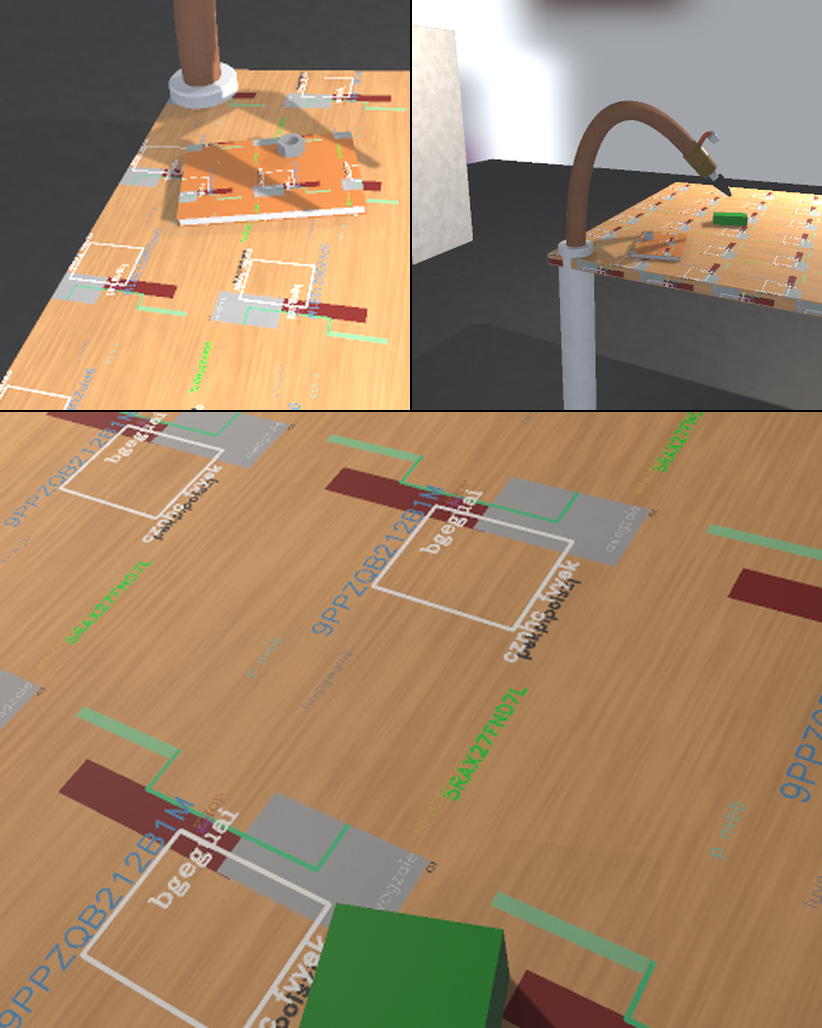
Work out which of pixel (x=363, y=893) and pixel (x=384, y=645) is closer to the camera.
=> Closer: pixel (x=363, y=893)
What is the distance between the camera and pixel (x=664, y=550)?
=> It's about 360 mm away.
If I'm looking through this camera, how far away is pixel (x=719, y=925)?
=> That's 270 mm.
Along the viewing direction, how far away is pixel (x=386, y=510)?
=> Estimated at 396 mm.
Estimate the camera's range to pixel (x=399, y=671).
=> The camera is 342 mm from pixel (x=399, y=671).
